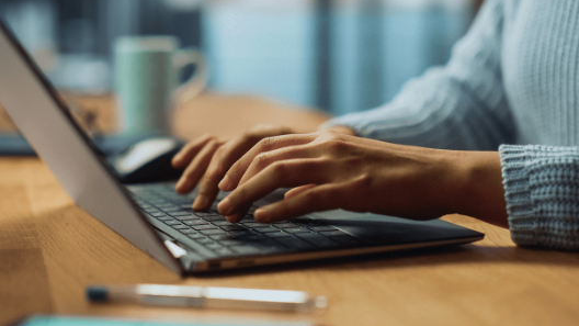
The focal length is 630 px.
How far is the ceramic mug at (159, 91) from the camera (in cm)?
111.0
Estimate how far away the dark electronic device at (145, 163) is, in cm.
76.4
